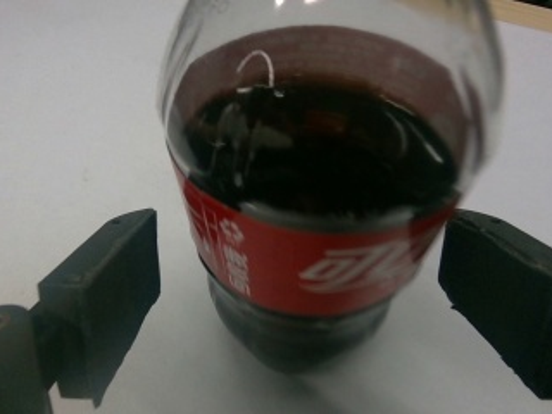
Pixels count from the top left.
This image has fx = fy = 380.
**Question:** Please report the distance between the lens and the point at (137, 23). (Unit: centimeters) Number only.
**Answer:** 30.8

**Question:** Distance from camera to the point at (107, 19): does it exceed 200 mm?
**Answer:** yes

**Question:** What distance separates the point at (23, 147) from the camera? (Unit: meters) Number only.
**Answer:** 0.217

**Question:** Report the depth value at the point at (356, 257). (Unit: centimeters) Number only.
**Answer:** 7.2

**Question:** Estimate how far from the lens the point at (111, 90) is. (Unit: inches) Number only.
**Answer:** 9.9

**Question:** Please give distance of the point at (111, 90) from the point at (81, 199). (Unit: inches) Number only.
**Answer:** 3.8

